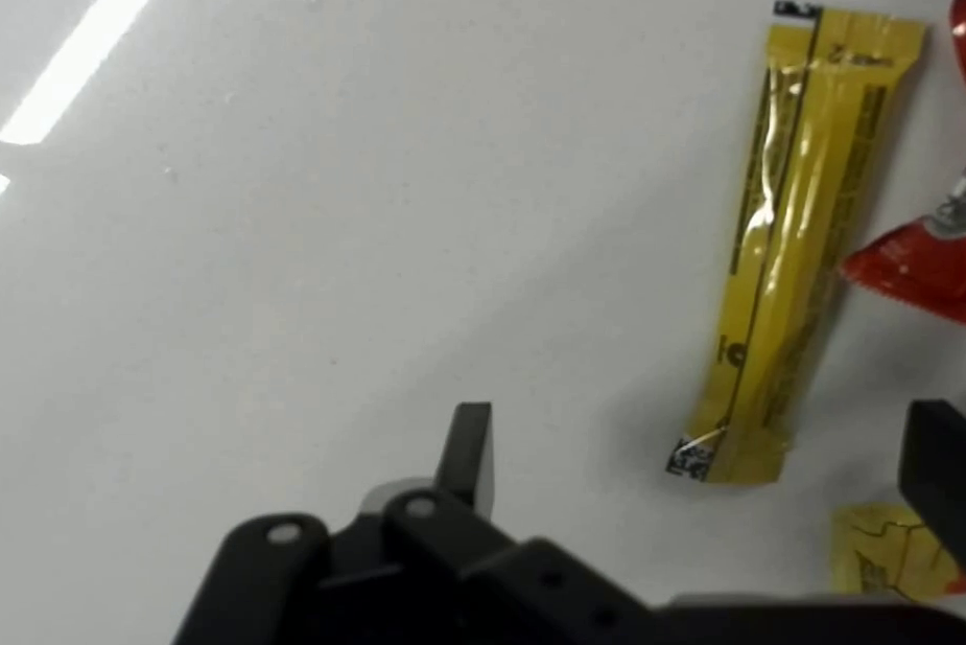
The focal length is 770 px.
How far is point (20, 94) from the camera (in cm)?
19.6
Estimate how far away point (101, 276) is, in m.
0.212
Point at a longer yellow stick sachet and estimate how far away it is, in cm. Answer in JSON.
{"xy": [843, 52], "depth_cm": 15.1}
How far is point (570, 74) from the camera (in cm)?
16.8
